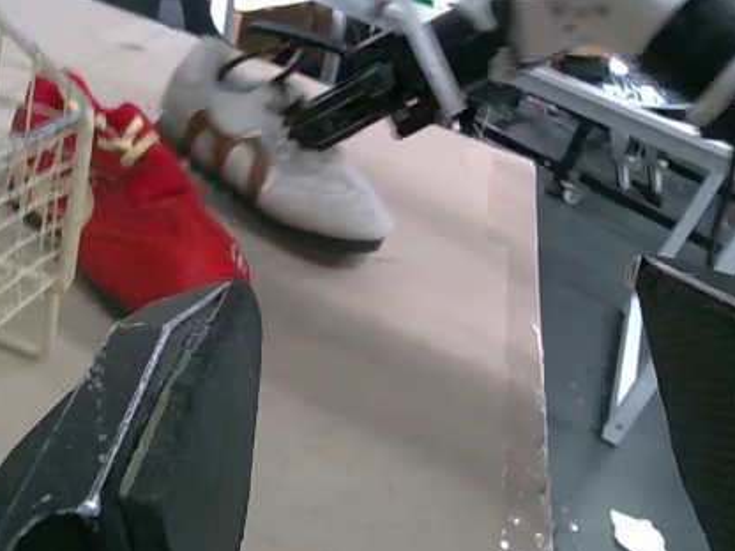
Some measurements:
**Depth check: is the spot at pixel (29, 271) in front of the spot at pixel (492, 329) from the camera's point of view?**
yes

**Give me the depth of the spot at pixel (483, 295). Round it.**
17 inches

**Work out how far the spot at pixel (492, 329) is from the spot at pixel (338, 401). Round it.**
5 inches

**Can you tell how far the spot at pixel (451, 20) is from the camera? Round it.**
15 inches

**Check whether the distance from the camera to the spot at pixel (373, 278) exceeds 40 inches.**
no

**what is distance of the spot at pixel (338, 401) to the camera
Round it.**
12 inches

